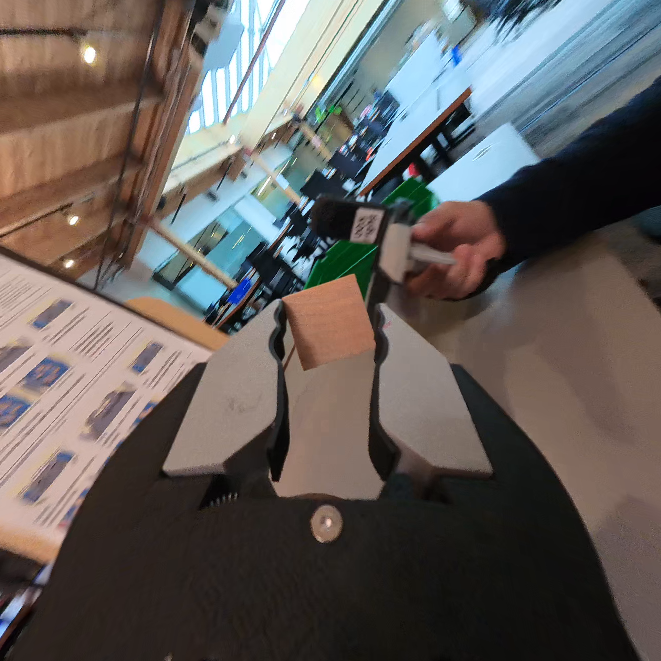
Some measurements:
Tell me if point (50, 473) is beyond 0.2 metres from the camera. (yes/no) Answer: yes
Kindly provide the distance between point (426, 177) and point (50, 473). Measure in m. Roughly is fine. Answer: 2.0
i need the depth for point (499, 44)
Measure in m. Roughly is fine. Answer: 4.9
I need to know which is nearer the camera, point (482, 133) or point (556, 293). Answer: point (556, 293)
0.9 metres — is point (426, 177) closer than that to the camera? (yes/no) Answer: no
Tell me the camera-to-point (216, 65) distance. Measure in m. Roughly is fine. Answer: 3.2
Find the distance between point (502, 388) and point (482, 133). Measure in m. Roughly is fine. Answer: 3.7
